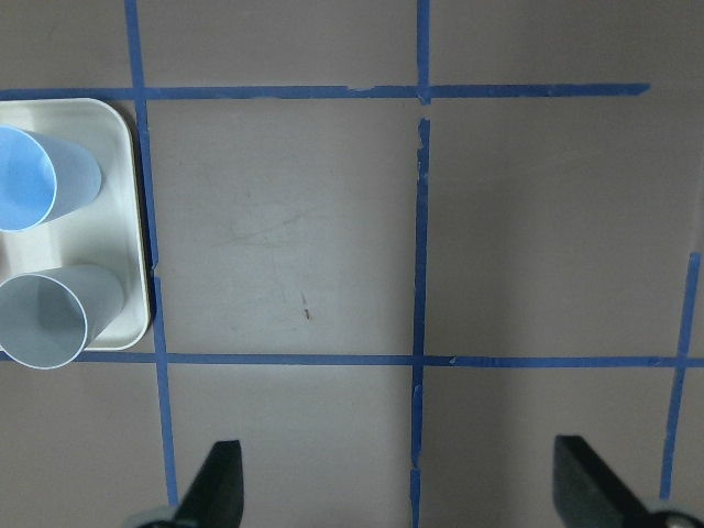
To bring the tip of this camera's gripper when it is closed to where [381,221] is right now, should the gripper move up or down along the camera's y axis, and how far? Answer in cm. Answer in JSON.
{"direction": "up", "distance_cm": 9.6}

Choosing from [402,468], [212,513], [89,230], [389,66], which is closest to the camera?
[212,513]

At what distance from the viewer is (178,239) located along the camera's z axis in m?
0.455

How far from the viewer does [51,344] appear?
1.372 feet

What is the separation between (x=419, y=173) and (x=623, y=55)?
18.8 centimetres

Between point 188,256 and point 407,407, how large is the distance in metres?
0.246

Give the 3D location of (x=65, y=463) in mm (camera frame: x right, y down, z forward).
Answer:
(-288, 197, 506)

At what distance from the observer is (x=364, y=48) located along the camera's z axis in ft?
1.369

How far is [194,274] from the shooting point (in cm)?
46.2

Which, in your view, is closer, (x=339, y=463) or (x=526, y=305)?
(x=526, y=305)

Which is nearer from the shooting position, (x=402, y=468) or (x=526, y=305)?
(x=526, y=305)

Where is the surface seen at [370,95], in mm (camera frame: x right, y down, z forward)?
(13, -142, 425)

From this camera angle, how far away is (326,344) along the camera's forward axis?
0.473 m

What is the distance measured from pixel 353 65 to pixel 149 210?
217 mm

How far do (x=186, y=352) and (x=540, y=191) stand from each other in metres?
0.351

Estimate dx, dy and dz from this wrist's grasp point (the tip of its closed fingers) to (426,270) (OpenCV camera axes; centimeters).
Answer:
(5.1, -5.4, 29.5)

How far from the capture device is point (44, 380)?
19.19 inches

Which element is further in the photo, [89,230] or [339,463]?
[339,463]

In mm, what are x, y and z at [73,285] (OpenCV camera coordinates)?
(-215, 15, 389)

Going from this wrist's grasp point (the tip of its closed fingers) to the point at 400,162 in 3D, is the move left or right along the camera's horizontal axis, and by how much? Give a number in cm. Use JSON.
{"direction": "right", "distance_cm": 2.7}

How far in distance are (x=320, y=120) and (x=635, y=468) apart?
0.441m

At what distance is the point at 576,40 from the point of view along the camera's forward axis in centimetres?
41.2

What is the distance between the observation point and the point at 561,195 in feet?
1.438

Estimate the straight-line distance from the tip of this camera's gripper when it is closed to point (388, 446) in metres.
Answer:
0.353

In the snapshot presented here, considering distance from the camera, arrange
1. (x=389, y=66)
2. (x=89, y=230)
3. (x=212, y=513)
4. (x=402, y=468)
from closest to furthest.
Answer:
1. (x=212, y=513)
2. (x=389, y=66)
3. (x=89, y=230)
4. (x=402, y=468)

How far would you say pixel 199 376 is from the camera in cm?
48.3

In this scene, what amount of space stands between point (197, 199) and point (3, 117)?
178 millimetres
